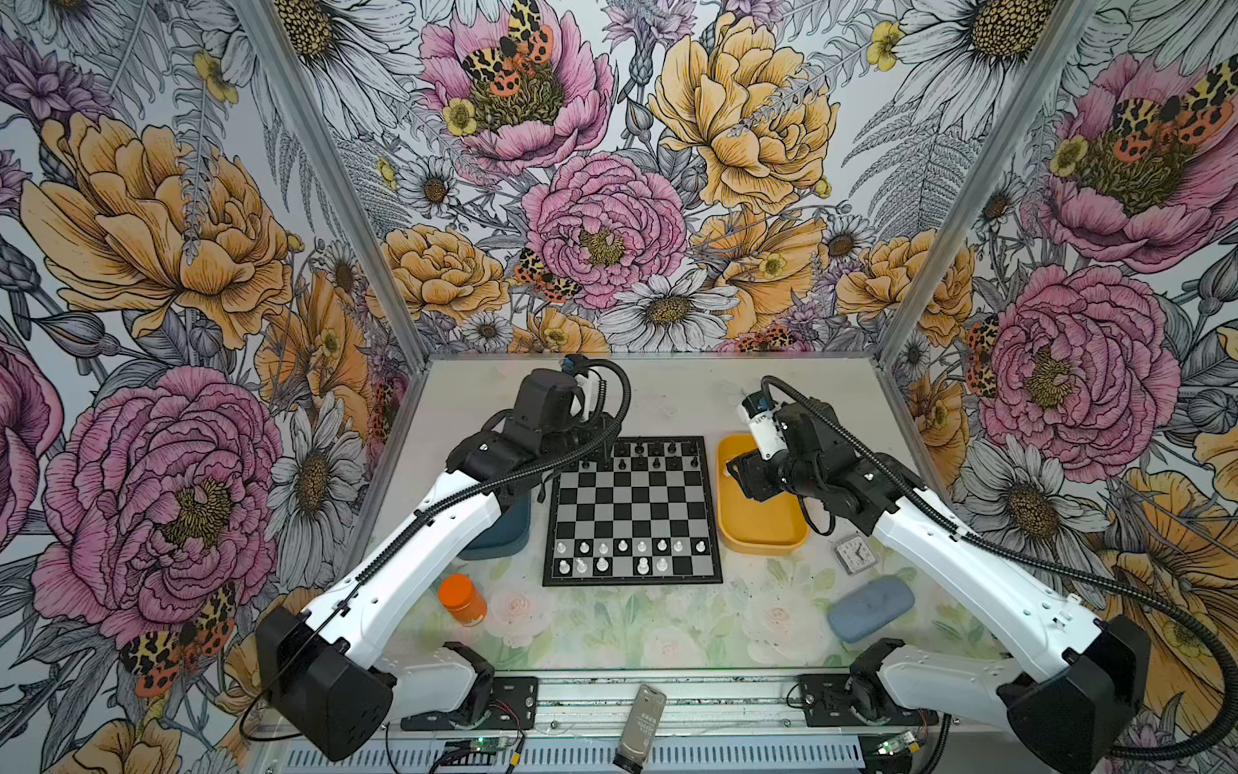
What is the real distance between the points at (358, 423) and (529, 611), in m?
0.503
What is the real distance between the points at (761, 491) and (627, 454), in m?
0.393
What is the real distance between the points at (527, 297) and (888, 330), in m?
0.889
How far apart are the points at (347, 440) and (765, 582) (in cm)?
84.4
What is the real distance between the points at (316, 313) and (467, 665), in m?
0.657
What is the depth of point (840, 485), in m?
0.547
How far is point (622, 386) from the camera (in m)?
0.594
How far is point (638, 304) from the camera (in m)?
1.156
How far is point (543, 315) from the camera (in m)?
1.181
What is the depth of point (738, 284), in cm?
110.9
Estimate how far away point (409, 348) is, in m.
1.211
